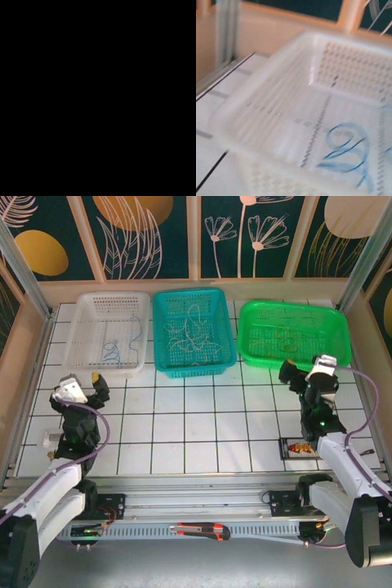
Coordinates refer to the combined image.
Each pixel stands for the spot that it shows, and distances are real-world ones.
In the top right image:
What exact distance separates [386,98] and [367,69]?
0.064 m

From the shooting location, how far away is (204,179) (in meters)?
0.300

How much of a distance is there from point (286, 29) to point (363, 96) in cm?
21.8

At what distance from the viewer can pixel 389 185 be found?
333mm

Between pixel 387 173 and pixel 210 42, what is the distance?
16.89 inches

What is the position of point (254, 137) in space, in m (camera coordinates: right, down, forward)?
(-0.051, 0.051, 0.334)

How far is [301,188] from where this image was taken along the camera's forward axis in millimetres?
220

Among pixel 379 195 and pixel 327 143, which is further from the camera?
pixel 327 143

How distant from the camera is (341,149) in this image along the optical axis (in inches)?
14.72

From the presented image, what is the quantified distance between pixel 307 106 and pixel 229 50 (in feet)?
0.879

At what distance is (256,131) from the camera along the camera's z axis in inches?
13.30

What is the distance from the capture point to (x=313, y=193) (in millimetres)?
230

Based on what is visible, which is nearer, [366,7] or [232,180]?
[232,180]

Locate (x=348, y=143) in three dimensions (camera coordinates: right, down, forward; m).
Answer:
(0.078, 0.066, 0.388)

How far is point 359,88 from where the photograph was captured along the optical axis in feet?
1.627

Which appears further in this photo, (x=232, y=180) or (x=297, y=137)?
(x=297, y=137)

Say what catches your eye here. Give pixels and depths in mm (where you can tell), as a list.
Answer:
- white basket (263,103): 337 mm
- bluish cable (356,146)

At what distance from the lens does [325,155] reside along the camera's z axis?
0.359 m
